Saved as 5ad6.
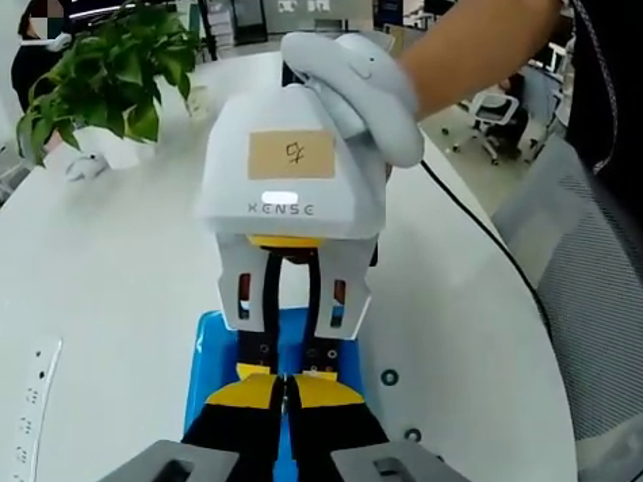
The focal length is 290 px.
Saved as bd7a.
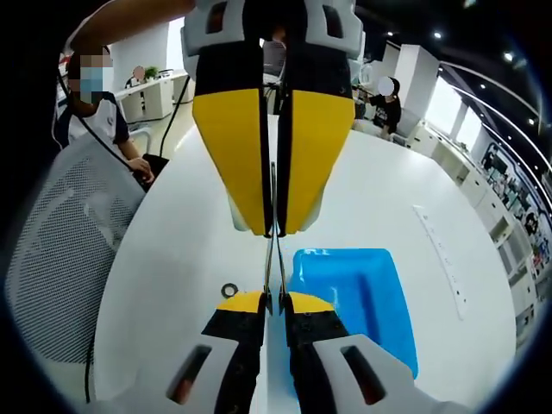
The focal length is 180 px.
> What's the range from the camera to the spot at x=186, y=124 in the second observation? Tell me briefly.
Roughly 2259 millimetres.
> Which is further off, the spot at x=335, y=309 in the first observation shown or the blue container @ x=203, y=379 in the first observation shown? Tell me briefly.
The blue container @ x=203, y=379 in the first observation shown is farther.
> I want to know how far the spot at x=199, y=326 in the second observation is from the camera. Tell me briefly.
150 millimetres or so.
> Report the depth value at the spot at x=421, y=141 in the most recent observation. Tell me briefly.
The spot at x=421, y=141 in the most recent observation sits about 2290 millimetres away.
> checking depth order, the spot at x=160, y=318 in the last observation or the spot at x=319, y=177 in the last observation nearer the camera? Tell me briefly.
It's the spot at x=319, y=177 in the last observation.
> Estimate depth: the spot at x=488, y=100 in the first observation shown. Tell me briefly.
Approximately 1612 millimetres.
